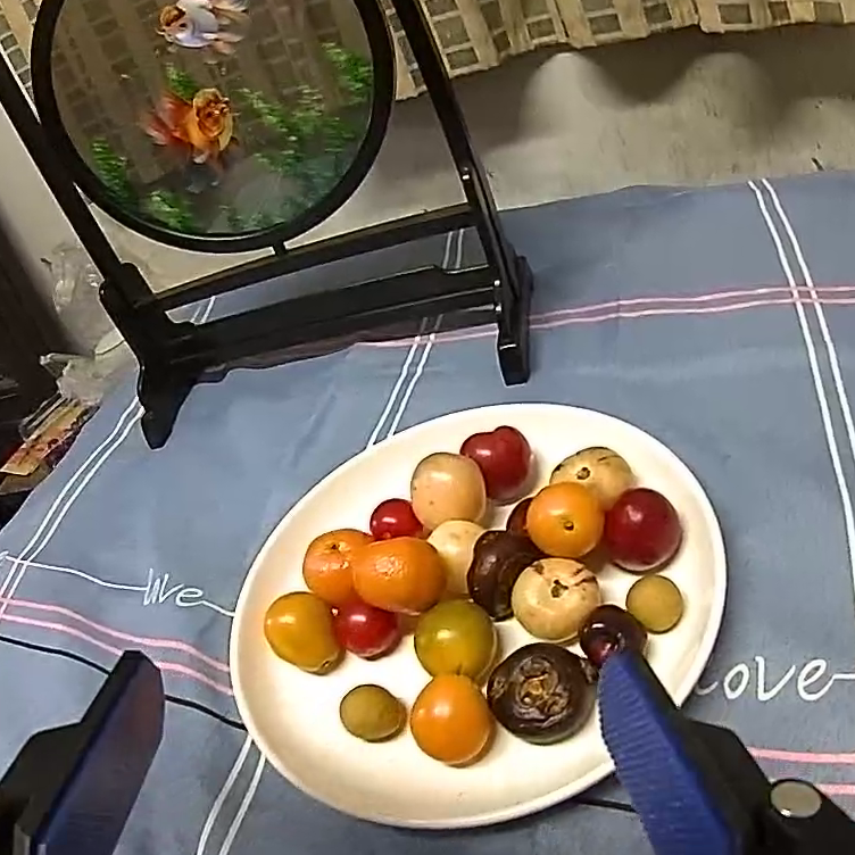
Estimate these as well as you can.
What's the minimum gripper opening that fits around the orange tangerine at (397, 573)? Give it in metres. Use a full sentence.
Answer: Side to side, the width of the orange tangerine at (397, 573) is about 0.045 metres.
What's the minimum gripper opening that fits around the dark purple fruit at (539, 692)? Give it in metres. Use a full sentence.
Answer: Side to side, the width of the dark purple fruit at (539, 692) is about 0.044 metres.
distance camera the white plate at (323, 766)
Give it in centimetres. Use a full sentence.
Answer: From the lens, the white plate at (323, 766) is about 30.8 centimetres away.
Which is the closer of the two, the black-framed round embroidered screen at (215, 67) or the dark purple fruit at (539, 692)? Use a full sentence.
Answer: In the comparison between the black-framed round embroidered screen at (215, 67) and the dark purple fruit at (539, 692), the closer to the camera is the dark purple fruit.
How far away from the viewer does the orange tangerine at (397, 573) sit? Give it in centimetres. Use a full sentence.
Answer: The orange tangerine at (397, 573) has a depth from the camera of 32.3 centimetres.
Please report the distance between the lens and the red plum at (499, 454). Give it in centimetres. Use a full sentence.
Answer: In this image, the depth of the red plum at (499, 454) is roughly 38.7 centimetres.
